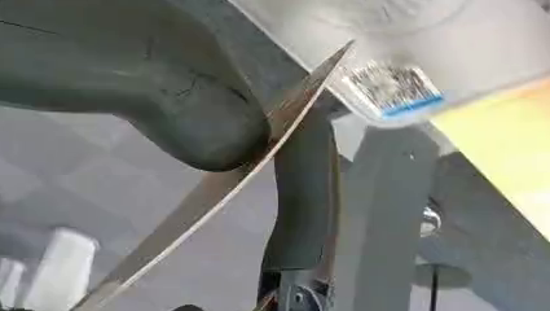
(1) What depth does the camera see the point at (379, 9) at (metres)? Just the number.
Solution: 0.149
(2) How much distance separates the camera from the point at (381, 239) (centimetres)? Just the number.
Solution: 125.0
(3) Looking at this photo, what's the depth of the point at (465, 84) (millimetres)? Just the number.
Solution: 164
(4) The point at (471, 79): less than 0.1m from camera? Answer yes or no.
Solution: No.
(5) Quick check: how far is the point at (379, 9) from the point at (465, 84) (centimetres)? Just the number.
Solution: 3.5
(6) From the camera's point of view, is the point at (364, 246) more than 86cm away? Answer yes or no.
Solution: Yes.
